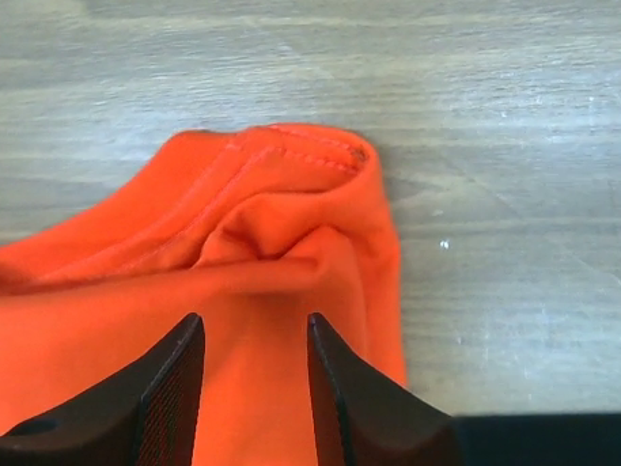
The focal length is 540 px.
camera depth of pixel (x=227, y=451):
7.0 inches
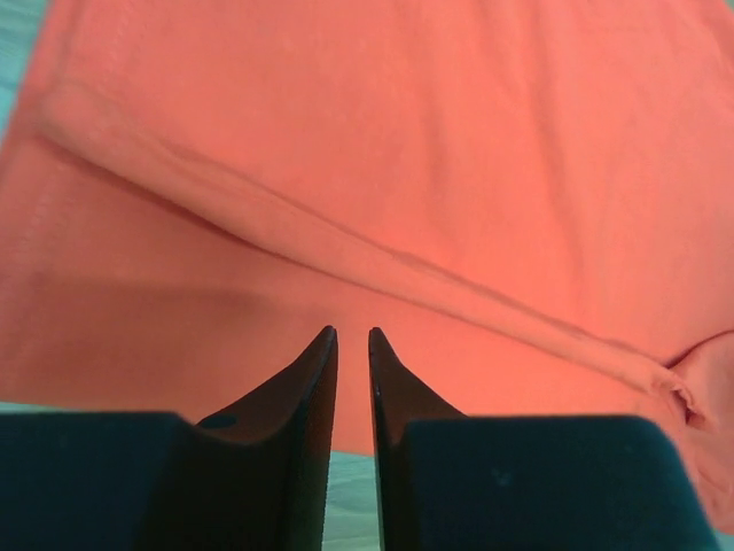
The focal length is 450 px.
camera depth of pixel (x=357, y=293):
8.0 inches
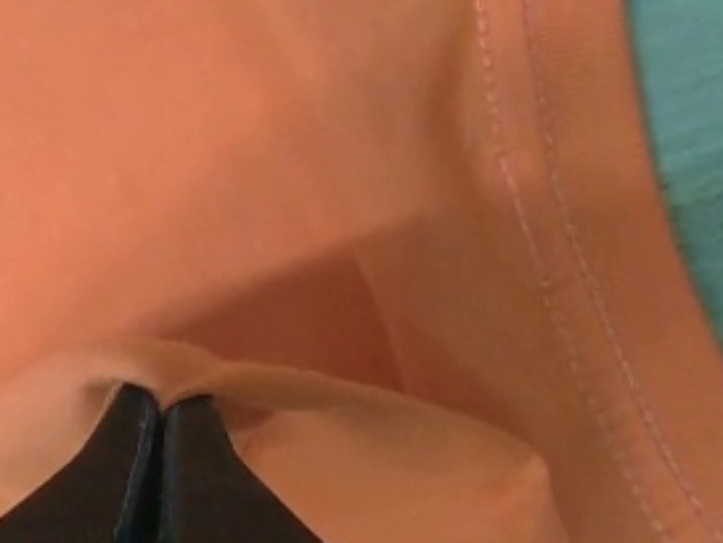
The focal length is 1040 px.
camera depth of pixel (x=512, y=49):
8.1 inches
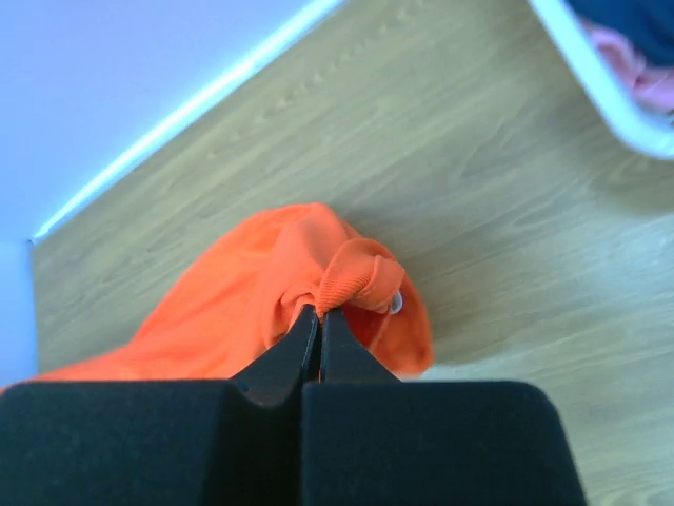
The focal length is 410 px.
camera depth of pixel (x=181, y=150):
22.7 inches
